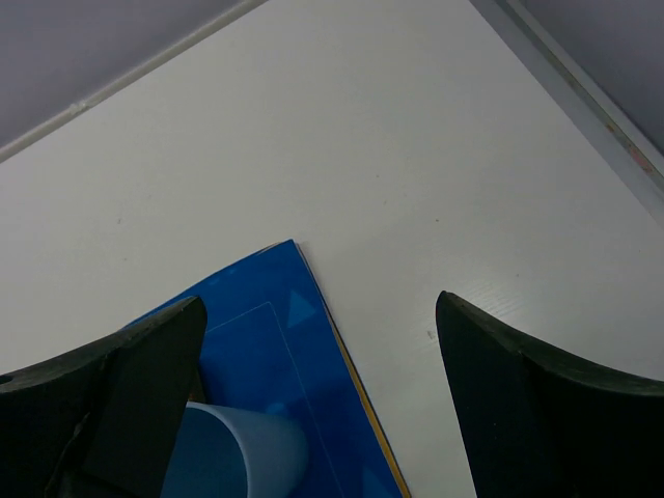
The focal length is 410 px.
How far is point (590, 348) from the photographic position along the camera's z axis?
0.985 feet

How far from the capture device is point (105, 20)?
1.624 ft

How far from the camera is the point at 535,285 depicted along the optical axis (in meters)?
0.324

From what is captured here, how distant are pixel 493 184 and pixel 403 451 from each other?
0.235m

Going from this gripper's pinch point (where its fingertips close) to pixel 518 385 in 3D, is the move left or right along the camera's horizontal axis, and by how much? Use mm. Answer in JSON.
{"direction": "right", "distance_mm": 41}

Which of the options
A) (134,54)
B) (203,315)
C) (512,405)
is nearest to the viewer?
(512,405)

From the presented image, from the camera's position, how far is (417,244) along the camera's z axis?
36.2 centimetres

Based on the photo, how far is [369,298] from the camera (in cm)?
35.9

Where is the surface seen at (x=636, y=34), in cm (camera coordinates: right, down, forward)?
(24.3, -17.5, 32.7)

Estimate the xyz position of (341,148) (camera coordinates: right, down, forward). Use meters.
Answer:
(0.008, -0.104, 0.415)

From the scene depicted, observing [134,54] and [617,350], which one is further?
[134,54]

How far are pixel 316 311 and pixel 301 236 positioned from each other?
0.078 meters

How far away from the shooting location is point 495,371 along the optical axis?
0.302ft

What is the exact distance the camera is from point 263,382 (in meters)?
0.356

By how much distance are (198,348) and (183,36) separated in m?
0.535

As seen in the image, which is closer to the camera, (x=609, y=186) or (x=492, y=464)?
(x=492, y=464)

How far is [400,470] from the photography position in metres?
0.309

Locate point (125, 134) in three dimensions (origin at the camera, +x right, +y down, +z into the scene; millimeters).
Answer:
(-262, -147, 510)

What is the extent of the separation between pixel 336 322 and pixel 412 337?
2.62 inches

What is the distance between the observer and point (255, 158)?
441 mm

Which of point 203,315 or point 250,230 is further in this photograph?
point 250,230

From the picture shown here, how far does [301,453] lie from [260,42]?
453 mm

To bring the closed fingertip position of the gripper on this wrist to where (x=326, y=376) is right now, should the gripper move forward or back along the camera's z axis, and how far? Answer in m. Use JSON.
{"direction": "forward", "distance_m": 0.194}

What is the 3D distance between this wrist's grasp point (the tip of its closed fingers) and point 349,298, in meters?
0.216

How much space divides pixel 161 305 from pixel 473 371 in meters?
0.375

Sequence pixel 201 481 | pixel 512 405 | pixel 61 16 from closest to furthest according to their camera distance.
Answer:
pixel 512 405 < pixel 201 481 < pixel 61 16

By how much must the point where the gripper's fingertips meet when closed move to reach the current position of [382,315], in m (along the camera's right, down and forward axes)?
(0.046, 0.035, 0.202)
